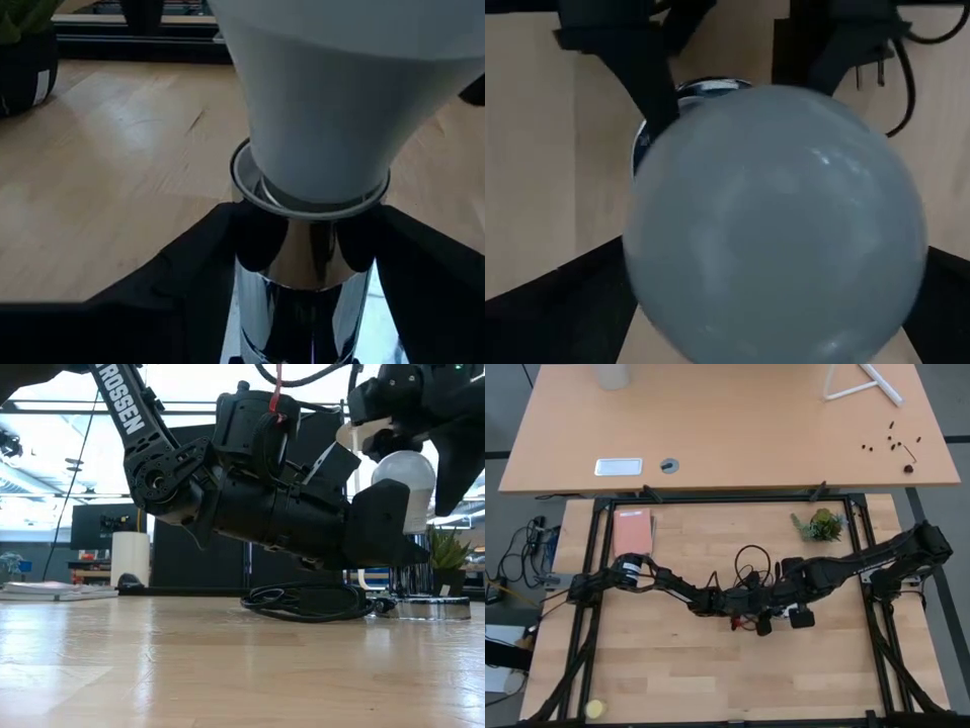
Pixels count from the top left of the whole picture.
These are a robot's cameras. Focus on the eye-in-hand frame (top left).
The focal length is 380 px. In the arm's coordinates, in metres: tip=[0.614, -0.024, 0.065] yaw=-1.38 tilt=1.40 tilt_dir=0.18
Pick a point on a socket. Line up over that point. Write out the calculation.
Socket: at (299, 282)
Spot straight below the gripper: (296, 342)
Offset right in the picture ≈ -0.004 m
Offset up in the picture ≈ -0.024 m, after correcting for the viewing angle (in raw pixels, the point is above the landing spot)
Picture right, in the arm's axes = (cos(yaw), sin(yaw)) = (cos(-1.38), sin(-1.38)) = (0.190, -0.982)
Picture up, in the arm's axes = (-sin(yaw), cos(yaw)) = (0.982, 0.190)
Move = offset right × picture right + offset up × picture up = -0.004 × (0.190, -0.982) + (-0.024) × (0.982, 0.190) = (-0.024, -0.001) m
Target = tip + move = (0.614, -0.024) + (-0.024, -0.001) = (0.590, -0.025) m
Length of the move = √((-0.024)² + (-0.001)²) = 0.024 m
Already lined up (within 0.02 m)? 0.024 ≥ 0.02, so no
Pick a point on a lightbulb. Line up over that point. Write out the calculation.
Lightbulb: at (319, 93)
Spot straight below the gripper: (296, 342)
Offset right in the picture ≈ -0.003 m
Offset up in the picture ≈ -0.029 m, after correcting for the viewing angle (in raw pixels, the point is above the landing spot)
Picture right, in the arm's axes = (cos(yaw), sin(yaw)) = (cos(-1.38), sin(-1.38)) = (0.190, -0.982)
Picture up, in the arm's axes = (-sin(yaw), cos(yaw)) = (0.982, 0.190)
Move = offset right × picture right + offset up × picture up = -0.003 × (0.190, -0.982) + (-0.029) × (0.982, 0.190) = (-0.029, -0.003) m
Target = tip + move = (0.614, -0.024) + (-0.029, -0.003) = (0.585, -0.027) m
Length of the move = √((-0.029)² + (-0.003)²) = 0.029 m
Already lined up (within 0.02 m)? 0.029 ≥ 0.02, so no
